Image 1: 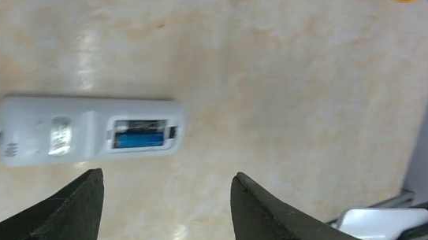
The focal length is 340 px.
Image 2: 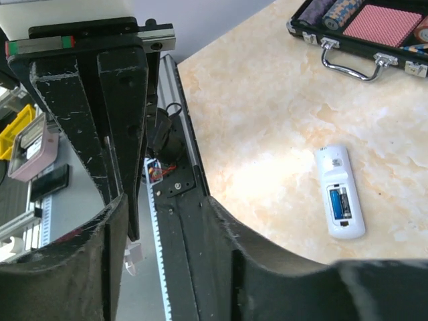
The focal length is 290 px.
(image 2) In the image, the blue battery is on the right.
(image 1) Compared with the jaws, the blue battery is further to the left in the image.
